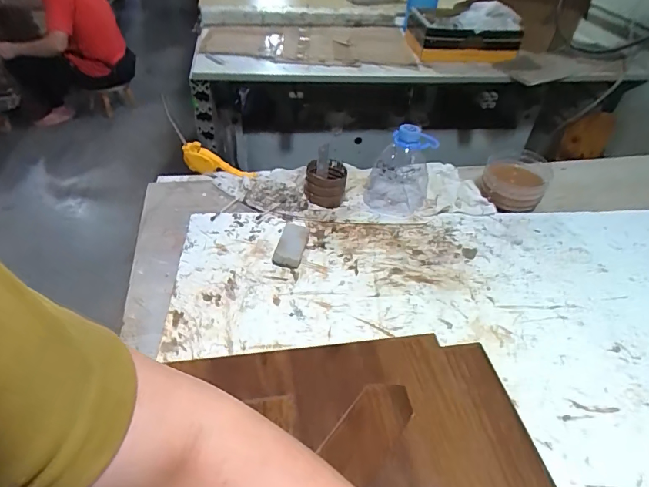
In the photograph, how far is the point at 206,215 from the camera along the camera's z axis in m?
0.658

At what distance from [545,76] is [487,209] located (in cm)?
78.8

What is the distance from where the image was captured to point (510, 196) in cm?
68.5

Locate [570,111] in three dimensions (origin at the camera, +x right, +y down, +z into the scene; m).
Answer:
(0.797, -0.428, 1.393)

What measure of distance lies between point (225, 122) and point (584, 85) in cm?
114.9

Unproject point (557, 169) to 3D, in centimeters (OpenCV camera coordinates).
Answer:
(44.8, -14.2, 82.7)

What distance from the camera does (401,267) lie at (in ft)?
1.961

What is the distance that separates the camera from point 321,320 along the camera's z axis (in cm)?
52.1

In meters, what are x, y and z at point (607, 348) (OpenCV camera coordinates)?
(0.342, 0.127, 0.518)

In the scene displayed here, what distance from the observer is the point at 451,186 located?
71.7cm

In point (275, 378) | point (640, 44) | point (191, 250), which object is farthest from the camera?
point (640, 44)

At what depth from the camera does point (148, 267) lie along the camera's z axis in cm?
57.7

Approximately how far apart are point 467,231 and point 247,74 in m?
0.834

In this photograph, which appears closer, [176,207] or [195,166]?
[176,207]

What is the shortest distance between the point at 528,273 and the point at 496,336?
0.423 ft

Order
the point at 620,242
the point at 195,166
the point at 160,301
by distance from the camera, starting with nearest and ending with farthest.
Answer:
the point at 160,301 < the point at 620,242 < the point at 195,166

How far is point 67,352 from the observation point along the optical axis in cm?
18.8

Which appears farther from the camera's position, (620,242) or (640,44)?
(640,44)

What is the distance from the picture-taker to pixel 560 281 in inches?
23.25

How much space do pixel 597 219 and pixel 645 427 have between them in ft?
1.128

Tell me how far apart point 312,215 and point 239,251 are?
134 millimetres

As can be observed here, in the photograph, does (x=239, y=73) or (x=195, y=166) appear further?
(x=239, y=73)

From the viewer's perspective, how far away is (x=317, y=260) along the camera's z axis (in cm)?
59.8
